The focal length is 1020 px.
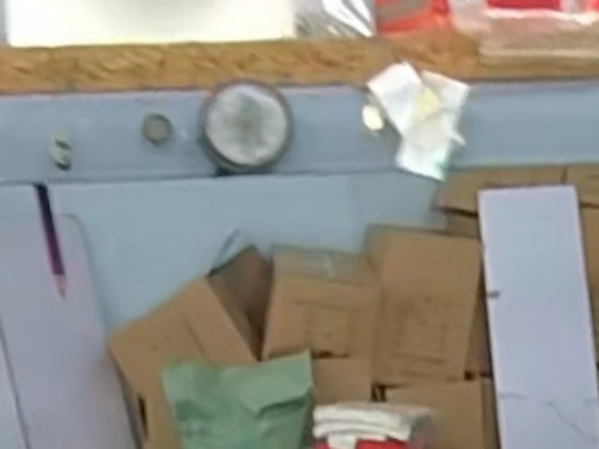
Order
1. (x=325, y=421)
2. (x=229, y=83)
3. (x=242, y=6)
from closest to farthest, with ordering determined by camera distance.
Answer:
1. (x=229, y=83)
2. (x=242, y=6)
3. (x=325, y=421)

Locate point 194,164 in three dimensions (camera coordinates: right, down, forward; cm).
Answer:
(-3.6, -2.0, 34.7)

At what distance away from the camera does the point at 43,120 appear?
34.2cm

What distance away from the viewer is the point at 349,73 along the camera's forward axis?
352 mm

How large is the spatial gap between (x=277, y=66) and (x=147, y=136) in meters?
0.050

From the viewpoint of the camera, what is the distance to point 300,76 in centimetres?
35.0

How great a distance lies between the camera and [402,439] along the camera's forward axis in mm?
2864

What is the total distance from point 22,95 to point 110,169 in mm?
38

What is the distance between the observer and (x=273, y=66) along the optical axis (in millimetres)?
349

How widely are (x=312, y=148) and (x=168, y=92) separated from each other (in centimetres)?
5.3

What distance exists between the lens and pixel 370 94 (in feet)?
1.147

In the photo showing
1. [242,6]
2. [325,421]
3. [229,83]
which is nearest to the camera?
[229,83]

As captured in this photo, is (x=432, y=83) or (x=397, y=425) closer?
(x=432, y=83)

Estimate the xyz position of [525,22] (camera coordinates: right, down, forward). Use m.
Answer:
(0.080, -0.072, 0.364)

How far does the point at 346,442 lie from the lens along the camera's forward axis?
2.863m

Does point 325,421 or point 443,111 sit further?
point 325,421

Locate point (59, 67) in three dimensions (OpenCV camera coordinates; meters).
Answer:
(-0.081, -0.053, 0.341)

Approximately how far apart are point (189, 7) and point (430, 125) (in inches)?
3.87

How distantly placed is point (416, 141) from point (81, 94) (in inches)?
4.51

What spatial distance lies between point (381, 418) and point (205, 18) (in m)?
2.587

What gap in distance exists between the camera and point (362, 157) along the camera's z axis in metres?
0.349

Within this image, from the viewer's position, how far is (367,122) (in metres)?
0.350

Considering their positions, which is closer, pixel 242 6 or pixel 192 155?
pixel 192 155
